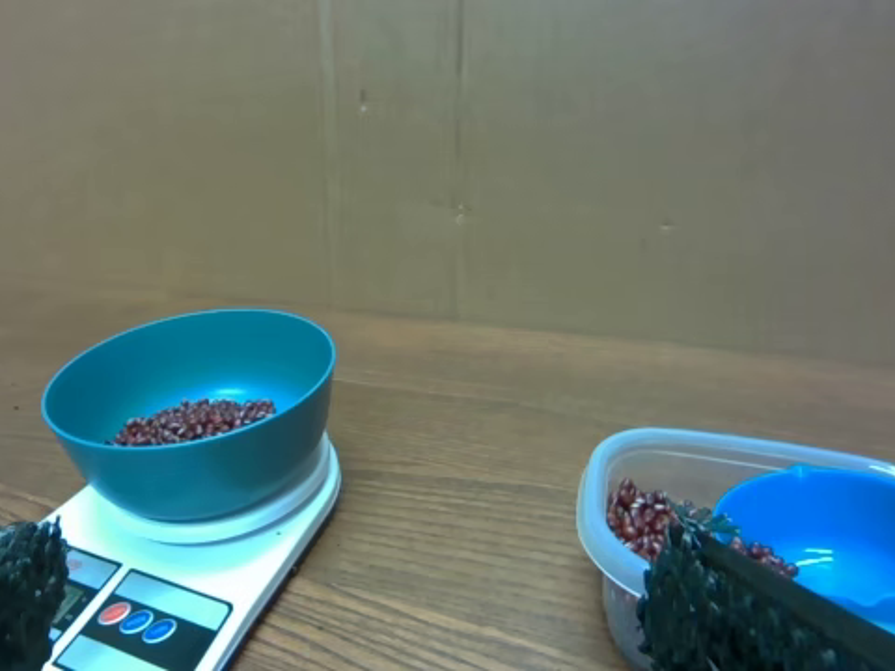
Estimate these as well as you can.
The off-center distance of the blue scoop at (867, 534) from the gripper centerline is 23 centimetres to the right.
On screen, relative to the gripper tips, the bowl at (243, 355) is higher.
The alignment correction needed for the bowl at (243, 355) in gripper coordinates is 9 centimetres to the left and 12 centimetres down.
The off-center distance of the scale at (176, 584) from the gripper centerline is 10 centimetres to the left.
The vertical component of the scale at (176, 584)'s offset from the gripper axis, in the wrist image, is 18 centimetres down.
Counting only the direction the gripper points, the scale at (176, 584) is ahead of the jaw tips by 16 centimetres.
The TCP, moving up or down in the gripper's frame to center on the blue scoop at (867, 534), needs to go 13 centimetres down.
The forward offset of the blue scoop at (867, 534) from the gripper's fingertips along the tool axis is 14 centimetres.
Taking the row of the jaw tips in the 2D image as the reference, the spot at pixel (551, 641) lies below it.
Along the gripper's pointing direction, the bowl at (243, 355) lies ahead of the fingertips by 32 centimetres.
